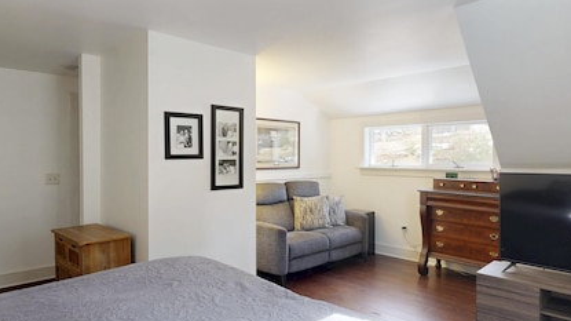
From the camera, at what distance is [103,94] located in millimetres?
3594

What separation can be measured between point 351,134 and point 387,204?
45.8 inches

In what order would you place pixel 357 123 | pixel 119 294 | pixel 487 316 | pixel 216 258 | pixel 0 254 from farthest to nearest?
pixel 357 123 > pixel 0 254 > pixel 216 258 > pixel 487 316 > pixel 119 294

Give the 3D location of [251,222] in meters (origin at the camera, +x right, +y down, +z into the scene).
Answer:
(-0.29, 0.56, 3.49)

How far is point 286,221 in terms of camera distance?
15.0 ft

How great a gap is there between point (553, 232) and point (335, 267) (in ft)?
8.42

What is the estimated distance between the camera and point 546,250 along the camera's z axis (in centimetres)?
250

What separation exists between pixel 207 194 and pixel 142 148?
62 cm

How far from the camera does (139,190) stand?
303 centimetres

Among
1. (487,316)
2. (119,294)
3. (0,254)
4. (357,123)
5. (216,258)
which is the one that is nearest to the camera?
(119,294)

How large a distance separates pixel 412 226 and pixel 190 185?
296 cm

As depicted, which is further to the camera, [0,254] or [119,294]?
[0,254]

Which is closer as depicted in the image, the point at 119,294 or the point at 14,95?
the point at 119,294

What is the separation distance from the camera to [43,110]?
14.1 ft

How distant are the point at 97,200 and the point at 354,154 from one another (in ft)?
10.8

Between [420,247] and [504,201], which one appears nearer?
[504,201]

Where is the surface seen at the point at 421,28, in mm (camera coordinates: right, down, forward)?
(957, -919, 2547)

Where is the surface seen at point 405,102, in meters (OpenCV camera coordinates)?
(1.51, -0.72, 4.58)

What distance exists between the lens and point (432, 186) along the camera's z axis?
4.46 metres

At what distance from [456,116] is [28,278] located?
16.3ft

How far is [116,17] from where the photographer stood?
2601 millimetres

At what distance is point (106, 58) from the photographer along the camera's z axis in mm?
3522

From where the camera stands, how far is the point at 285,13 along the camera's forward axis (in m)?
2.40
